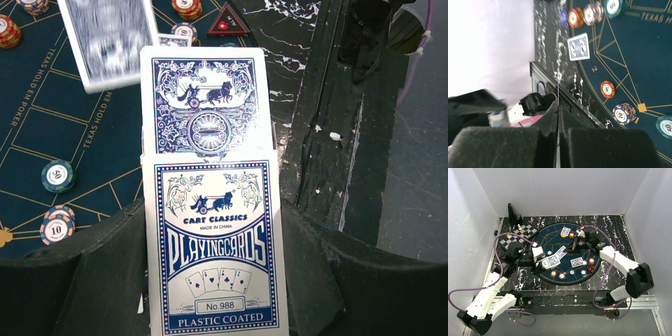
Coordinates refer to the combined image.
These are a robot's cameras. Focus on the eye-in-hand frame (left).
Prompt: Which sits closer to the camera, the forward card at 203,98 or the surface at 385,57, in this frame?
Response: The forward card at 203,98

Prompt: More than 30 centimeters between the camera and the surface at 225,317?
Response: No

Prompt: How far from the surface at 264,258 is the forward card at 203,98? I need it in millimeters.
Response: Approximately 89 millimeters

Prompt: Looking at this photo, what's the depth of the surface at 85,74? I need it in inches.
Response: Approximately 8.0 inches

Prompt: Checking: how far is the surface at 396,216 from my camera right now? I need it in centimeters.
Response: Approximately 39.1 centimeters

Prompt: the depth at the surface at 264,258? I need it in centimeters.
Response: Approximately 7.1 centimeters

